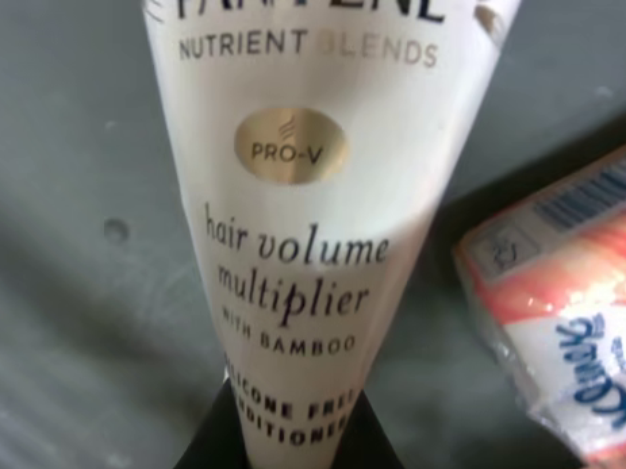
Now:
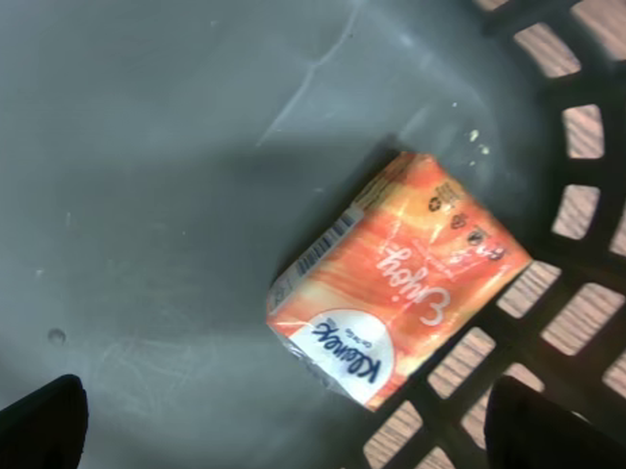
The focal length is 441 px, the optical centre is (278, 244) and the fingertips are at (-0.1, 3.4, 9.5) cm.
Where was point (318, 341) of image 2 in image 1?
[558, 345]
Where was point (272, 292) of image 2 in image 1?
[479, 244]
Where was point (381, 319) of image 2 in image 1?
out of view
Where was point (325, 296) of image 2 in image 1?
[610, 277]
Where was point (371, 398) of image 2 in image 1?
[604, 448]
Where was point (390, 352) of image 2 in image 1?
out of view
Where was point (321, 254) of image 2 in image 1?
[611, 202]
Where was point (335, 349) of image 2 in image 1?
[581, 364]
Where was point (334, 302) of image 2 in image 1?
[624, 290]
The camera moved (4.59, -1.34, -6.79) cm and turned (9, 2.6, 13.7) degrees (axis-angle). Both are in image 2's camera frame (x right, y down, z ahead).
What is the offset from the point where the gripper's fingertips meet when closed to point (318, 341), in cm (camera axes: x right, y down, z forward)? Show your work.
Match in image 1: (558, 345)
Lens distortion: small
Without the rotation = (558, 345) rotated by (-9, -2.6, -13.7) degrees = (565, 347)
Parallax in x = 565 - 318 = 247 px
Pixels from centre = 565 - 278 = 287 px
Depth = (focal length · move right - pixels from centre · move ahead) / parallax = (441 · 4.59 - 287 · (-6.79)) / 247 = (2024.19 - (-1948.73)) / 247 = 3972.92 / 247 = 16.1 cm
Right of the camera = (x - centre x) · depth / focal length = (318 - 278) · 16.1 / 441 = 1.5 cm
Down from the camera = (y - centre y) · depth / focal length = (341 - 244) · 16.1 / 441 = 3.5 cm
Offset = (right, down, depth) - fingertips = (1.5, 3.5, 16.1) - (-0.1, 3.4, 9.5) = (1.6, 0.1, 6.6) cm
Between the fingers? no
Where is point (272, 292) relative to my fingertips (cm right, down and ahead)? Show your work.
Match in image 1: (479, 244)
Lens distortion: small
Without the rotation = (479, 244) rotated by (-9, -2.6, -13.7) degrees = (459, 268)
Parallax in x = 459 - 272 = 187 px
Pixels from centre = 459 - 278 = 181 px
Depth = (focal length · move right - pixels from centre · move ahead) / parallax = (441 · 4.59 - 181 · (-6.79)) / 187 = (2024.19 - (-1228.99)) / 187 = 3253.18 / 187 = 17.4 cm
Right of the camera = (x - centre x) · depth / focal length = (272 - 278) · 17.4 / 441 = -0.2 cm
Down from the camera = (y - centre y) · depth / focal length = (292 - 244) · 17.4 / 441 = 1.9 cm
Offset = (right, down, depth) - fingertips = (-0.2, 1.9, 17.4) - (-0.1, 3.4, 9.5) = (-0.1, -1.5, 7.9) cm
Between the fingers? no
